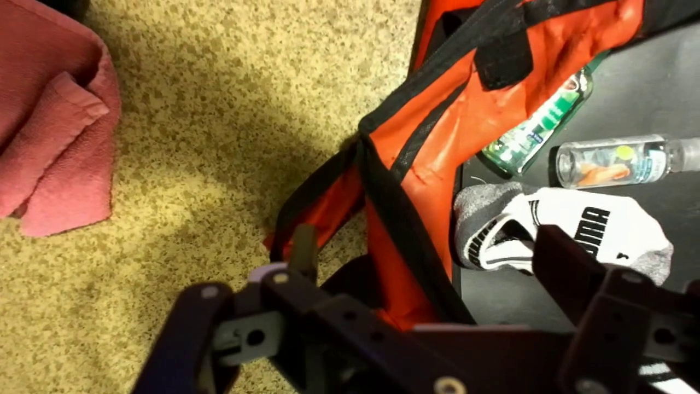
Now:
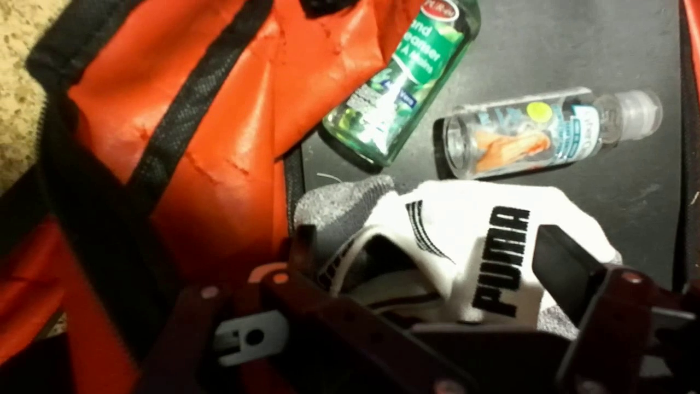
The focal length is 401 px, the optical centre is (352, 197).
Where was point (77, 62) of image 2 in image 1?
[377, 123]
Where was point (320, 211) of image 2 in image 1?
[474, 201]
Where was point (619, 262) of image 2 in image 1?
[671, 251]
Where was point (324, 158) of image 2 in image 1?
[476, 167]
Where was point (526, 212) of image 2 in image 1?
[607, 212]
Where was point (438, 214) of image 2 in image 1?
[548, 209]
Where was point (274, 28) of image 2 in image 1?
[463, 98]
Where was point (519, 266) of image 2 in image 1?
[598, 245]
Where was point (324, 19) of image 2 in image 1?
[493, 92]
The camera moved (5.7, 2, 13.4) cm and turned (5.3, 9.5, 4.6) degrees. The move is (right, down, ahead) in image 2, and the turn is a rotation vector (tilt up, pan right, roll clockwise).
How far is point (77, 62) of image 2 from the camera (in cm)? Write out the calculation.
Same point in image 1: (377, 123)
Lens distortion: small
Without the rotation = (377, 123) rotated by (-5.3, -9.5, -4.6) degrees = (306, 162)
Disparity in x = 306 - 77 = 229 px
Pixels from centre = 306 - 352 = -46 px
Depth = (focal length * move right - pixels from centre * move ahead) / disparity = (401 * 5.7 - (-46) * 13.4) / 229 = (2285.7 - (-616.4)) / 229 = 2902.1 / 229 = 12.7 cm
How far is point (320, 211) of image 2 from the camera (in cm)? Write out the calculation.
Same point in image 1: (474, 201)
Lens distortion: small
Without the rotation = (474, 201) rotated by (-5.3, -9.5, -4.6) degrees = (406, 231)
Disparity in x = 406 - 320 = 86 px
Pixels from centre = 406 - 352 = 54 px
Depth = (focal length * move right - pixels from centre * move ahead) / disparity = (401 * 5.7 - 54 * 13.4) / 86 = (2285.7 - 723.6) / 86 = 1562.1 / 86 = 18.2 cm
